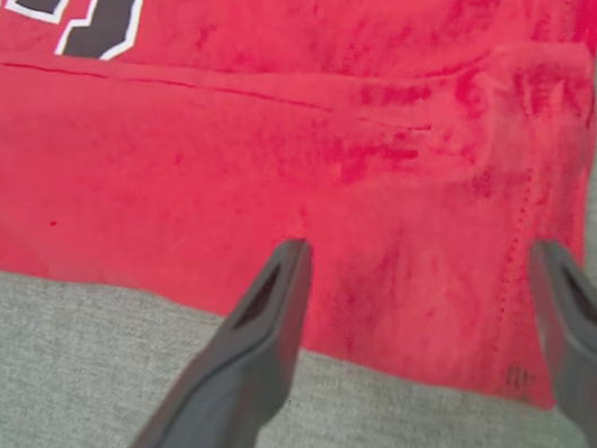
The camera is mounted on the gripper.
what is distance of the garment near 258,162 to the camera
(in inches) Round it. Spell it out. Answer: Six inches.
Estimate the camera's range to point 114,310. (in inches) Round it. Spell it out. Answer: Seven inches.
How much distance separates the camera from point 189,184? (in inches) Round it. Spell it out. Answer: Seven inches.
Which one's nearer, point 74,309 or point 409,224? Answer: Point 409,224.
